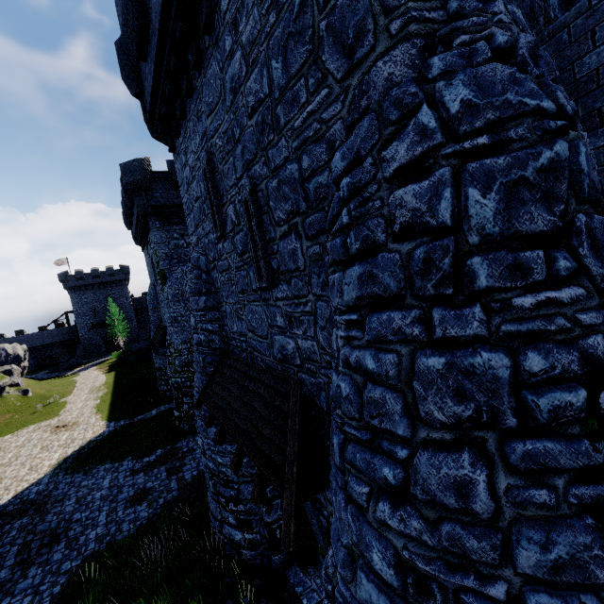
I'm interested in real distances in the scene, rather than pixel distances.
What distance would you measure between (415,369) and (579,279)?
133 cm

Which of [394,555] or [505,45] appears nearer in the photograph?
[505,45]

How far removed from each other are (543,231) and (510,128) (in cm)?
77

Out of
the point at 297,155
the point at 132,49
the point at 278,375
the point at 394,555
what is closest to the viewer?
the point at 394,555

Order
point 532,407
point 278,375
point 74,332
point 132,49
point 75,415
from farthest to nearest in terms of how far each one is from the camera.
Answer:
1. point 74,332
2. point 75,415
3. point 132,49
4. point 278,375
5. point 532,407

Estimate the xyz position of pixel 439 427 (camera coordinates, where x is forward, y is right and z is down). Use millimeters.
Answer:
(2469, 1123, 1030)

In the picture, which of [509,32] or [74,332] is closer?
[509,32]

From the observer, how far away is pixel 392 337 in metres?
2.72

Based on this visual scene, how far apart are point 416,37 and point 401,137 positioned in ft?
2.83

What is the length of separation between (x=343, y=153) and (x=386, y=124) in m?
0.56

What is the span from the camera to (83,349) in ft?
192

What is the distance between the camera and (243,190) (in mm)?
5676

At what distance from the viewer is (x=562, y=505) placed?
213 centimetres

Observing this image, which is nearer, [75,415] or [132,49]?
[132,49]

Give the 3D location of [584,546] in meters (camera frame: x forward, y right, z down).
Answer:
(2.06, 1.92, 1.67)

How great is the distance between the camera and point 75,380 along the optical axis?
38344 millimetres

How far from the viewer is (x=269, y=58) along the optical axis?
428 cm

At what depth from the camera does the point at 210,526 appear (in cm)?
1064

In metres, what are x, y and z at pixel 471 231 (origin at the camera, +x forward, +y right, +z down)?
(2.19, 1.23, -0.51)

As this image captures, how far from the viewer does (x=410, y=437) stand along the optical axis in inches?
104

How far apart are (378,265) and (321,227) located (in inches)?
57.7

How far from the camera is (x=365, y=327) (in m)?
3.09

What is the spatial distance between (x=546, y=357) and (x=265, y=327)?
490 cm
